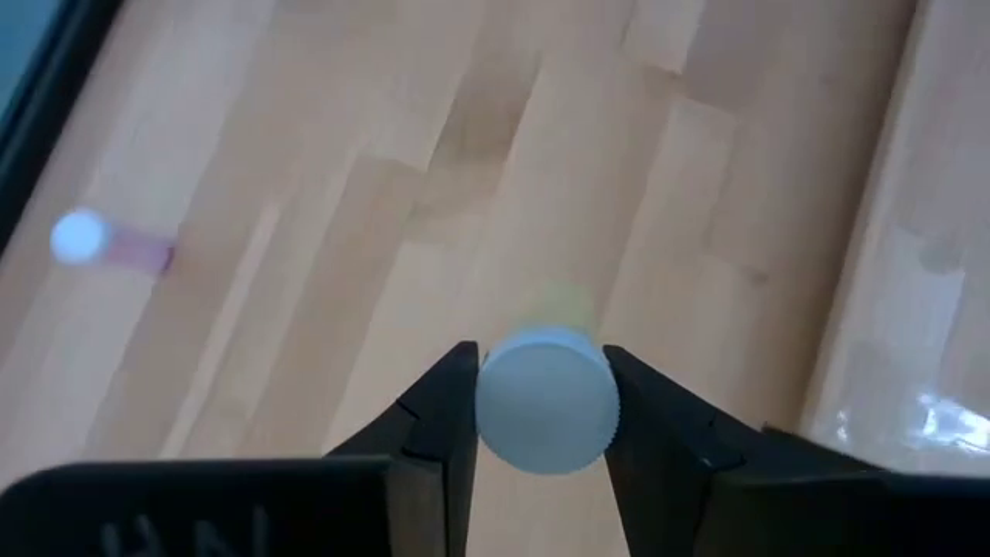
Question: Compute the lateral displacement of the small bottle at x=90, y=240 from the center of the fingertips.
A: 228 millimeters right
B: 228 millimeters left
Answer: B

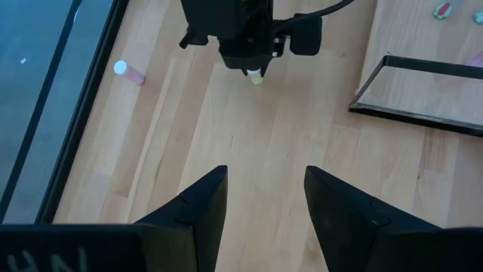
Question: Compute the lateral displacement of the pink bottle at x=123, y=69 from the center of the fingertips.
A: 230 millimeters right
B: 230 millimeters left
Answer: B

